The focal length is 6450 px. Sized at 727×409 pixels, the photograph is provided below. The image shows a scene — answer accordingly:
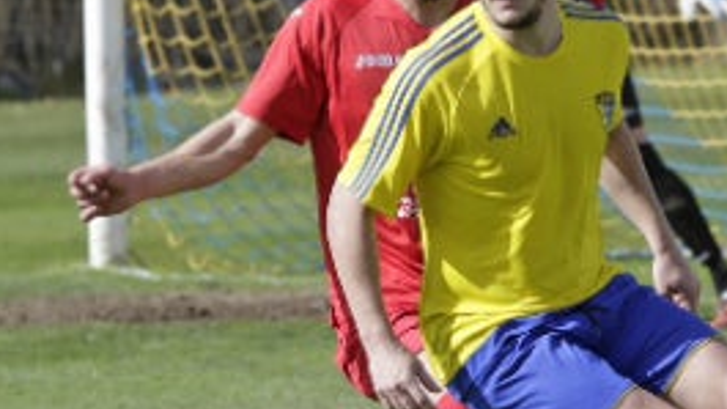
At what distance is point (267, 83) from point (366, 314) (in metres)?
1.97

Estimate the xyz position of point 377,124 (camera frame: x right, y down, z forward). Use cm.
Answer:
(3, -16, 1276)

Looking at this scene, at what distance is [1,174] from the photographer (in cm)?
4357

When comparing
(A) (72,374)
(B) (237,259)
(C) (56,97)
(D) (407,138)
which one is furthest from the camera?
(C) (56,97)

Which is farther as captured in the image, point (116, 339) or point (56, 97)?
point (56, 97)

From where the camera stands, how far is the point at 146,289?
96.7 ft

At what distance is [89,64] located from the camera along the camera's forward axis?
3048 centimetres

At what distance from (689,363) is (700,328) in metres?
0.24

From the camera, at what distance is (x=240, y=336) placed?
1025 inches

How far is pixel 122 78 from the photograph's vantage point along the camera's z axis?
3040 centimetres

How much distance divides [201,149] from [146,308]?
44.5 ft

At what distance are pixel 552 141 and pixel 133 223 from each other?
890 inches

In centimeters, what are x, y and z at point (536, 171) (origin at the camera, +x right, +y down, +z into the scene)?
(35, -7, 1292)

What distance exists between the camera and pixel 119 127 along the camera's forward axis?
99.0 ft

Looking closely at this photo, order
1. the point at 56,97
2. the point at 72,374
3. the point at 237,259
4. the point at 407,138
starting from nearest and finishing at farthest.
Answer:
the point at 407,138, the point at 72,374, the point at 237,259, the point at 56,97

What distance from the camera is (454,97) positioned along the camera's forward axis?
1273cm

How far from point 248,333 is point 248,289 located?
3.15m

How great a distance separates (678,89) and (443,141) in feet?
99.0

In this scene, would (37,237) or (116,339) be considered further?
(37,237)

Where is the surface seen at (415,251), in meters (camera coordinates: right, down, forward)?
(0.12, 0.10, 14.48)

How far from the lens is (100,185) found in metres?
13.3

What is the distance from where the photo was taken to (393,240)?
47.8ft

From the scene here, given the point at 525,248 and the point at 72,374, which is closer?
the point at 525,248
